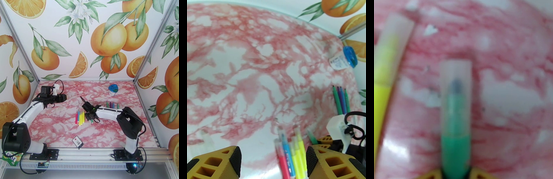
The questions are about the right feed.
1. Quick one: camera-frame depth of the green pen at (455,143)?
~3.1 in
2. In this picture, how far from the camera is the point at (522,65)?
~3.5 in
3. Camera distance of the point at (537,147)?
~3.7 in
